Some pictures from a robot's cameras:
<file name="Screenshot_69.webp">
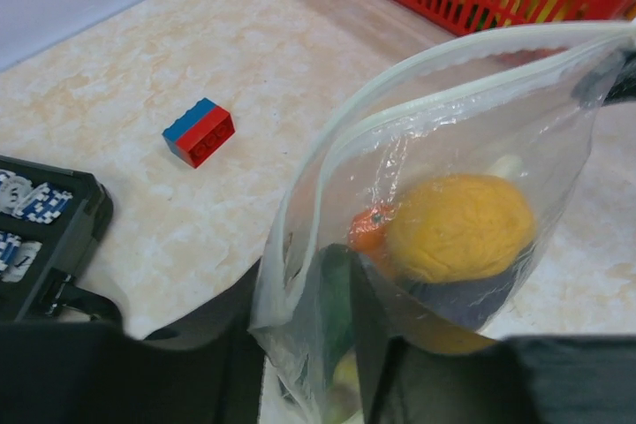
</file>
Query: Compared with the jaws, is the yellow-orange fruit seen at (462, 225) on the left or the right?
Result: right
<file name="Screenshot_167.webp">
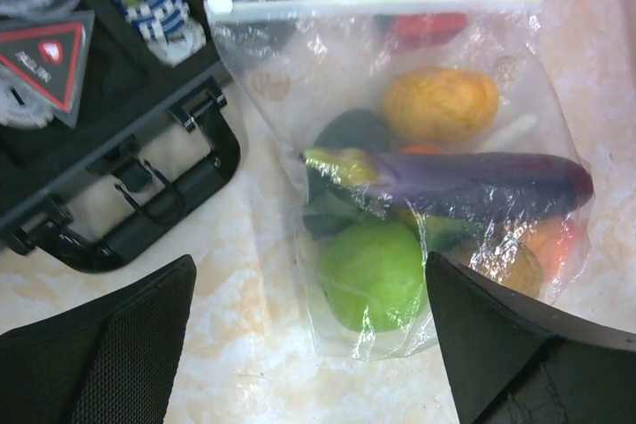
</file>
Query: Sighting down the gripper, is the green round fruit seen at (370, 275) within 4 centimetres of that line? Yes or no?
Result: no
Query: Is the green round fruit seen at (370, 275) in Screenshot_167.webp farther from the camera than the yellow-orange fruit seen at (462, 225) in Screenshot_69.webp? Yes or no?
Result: yes
